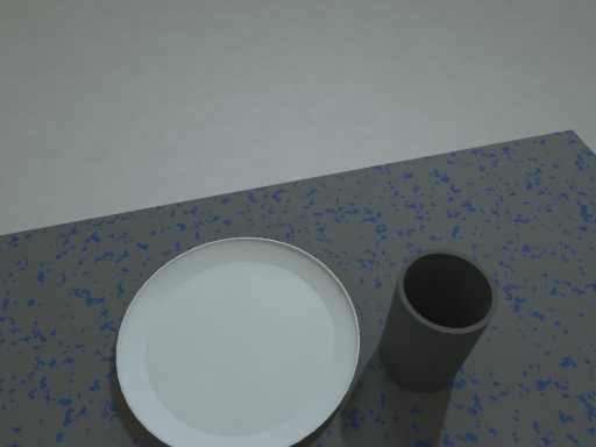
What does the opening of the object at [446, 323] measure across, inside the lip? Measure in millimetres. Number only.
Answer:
54
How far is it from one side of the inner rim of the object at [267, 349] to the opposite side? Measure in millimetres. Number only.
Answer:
179
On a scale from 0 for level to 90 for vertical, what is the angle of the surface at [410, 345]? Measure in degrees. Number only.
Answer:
90
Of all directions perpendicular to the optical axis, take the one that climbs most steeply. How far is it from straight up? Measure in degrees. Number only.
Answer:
51
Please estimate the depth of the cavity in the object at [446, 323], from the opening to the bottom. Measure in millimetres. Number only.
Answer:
86
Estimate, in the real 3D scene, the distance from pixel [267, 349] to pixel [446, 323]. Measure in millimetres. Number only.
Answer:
138
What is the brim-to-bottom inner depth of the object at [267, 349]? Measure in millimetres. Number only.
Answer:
11
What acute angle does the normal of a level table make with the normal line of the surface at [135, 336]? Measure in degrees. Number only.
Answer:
26
